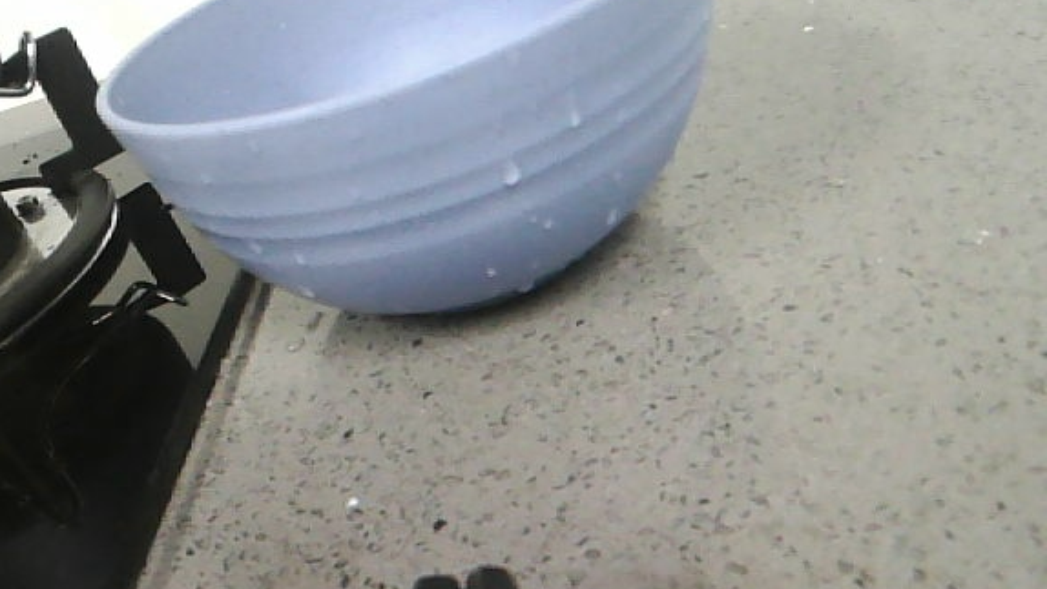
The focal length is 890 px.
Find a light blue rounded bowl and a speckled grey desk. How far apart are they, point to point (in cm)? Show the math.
Light blue rounded bowl: at (429, 141), depth: about 16.0 cm
Speckled grey desk: at (756, 526), depth: about 15.3 cm
Gap across the image: about 8.8 cm
Depth gap = 16.0 - 15.3 = 0.7 cm
Straight-line distance = sqrt(gap across the image^2 + depth gap^2) = sqrt(8.8^2 + 0.7^2) = 8.8 cm
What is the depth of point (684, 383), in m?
0.186
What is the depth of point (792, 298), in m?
0.197
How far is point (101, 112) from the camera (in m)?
0.196
